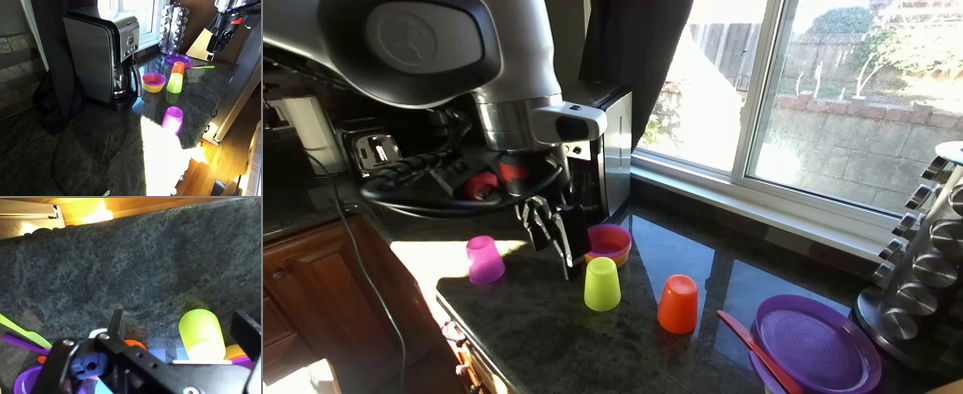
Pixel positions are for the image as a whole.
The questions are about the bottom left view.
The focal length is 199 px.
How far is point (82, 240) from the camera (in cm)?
34.9
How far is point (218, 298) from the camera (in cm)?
36.0
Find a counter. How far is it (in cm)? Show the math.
Pixel: (126, 271)
Endpoints: (130, 216), (149, 347)
Span in the image = sqrt((149 - 130)**2 + (347 - 216)**2) = 132 px
Actual span ~ 25.5 cm
Distance = focal length * actual span / span in the image = 199 * 25.5 / 132 = 38.4 cm
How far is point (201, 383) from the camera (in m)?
0.08
